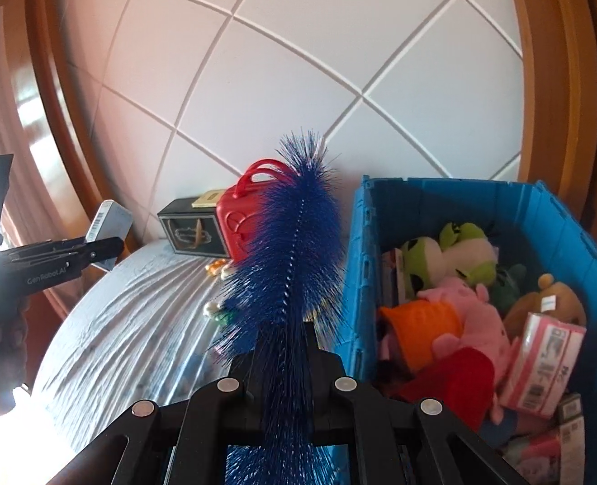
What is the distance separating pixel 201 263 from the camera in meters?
0.909

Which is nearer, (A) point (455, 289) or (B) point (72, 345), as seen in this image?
(A) point (455, 289)

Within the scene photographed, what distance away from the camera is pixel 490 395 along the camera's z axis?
214 millimetres

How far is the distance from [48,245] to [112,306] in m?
0.759

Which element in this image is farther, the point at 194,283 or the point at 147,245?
the point at 147,245

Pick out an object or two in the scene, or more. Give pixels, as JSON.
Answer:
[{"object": "blue bristly bottle brush", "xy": [296, 238]}]

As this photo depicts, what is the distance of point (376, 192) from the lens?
52.6 cm

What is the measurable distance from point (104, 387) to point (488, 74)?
1273mm

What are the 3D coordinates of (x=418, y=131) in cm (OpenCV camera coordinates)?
(31.4, -29.2, 64.5)

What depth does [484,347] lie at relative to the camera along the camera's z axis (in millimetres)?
262

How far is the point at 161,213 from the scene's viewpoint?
89.2 centimetres

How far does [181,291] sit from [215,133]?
503 millimetres

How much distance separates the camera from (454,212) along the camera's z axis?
1.645ft

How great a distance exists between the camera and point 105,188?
96.8 cm

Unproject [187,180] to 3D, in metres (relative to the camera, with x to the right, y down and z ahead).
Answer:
(-0.391, -0.226, 0.922)

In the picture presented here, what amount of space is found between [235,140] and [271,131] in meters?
0.122

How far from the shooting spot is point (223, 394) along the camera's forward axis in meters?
0.071

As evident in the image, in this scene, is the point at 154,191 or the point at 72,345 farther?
the point at 154,191
